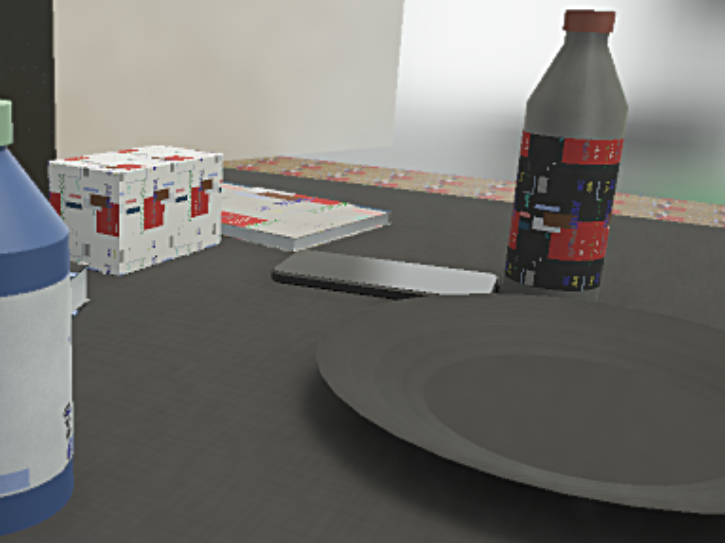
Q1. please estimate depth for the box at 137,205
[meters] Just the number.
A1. 0.607

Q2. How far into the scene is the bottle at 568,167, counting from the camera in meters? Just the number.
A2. 0.577

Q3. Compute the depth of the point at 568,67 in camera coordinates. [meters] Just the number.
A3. 0.575

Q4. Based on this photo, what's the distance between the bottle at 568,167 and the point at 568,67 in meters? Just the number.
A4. 0.061

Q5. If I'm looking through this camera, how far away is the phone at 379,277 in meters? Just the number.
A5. 0.622

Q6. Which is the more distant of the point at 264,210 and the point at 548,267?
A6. point at 264,210

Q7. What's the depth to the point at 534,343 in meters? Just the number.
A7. 0.516

